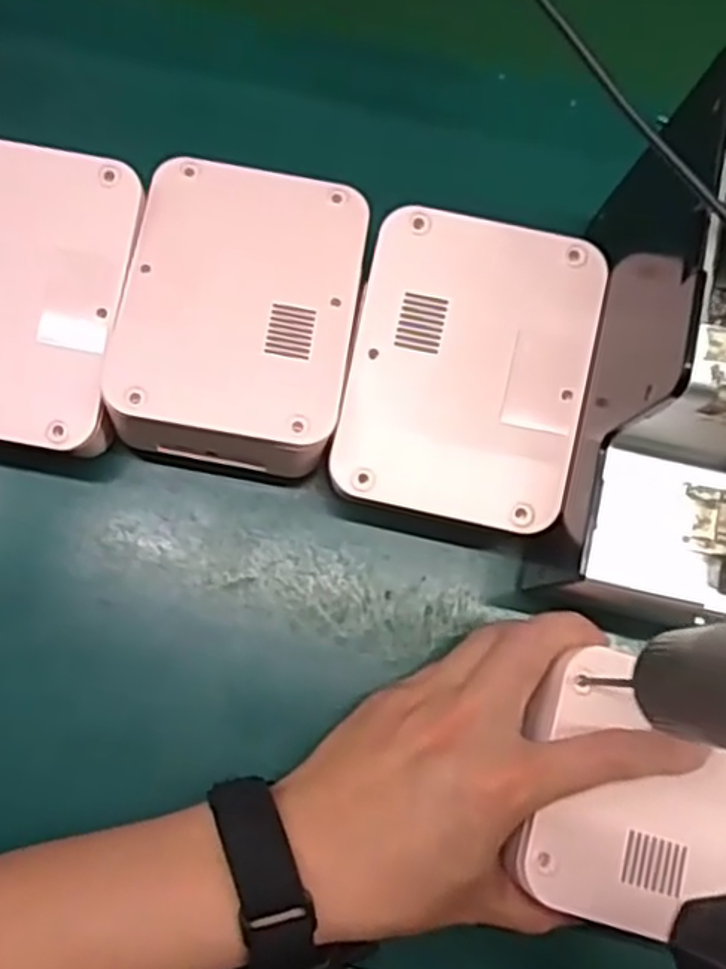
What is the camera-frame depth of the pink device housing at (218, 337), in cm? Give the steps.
Opposite edges: (262, 170), (206, 463)
True span across the line of sight ≈ 13.6 cm
Span in the image = √((262 - 206)² + (463 - 170)²) = 298 px
Focal length ≈ 870 px
Distance = focal length · true span / span in the image = 870 · 13.6 / 298 = 39.7 cm
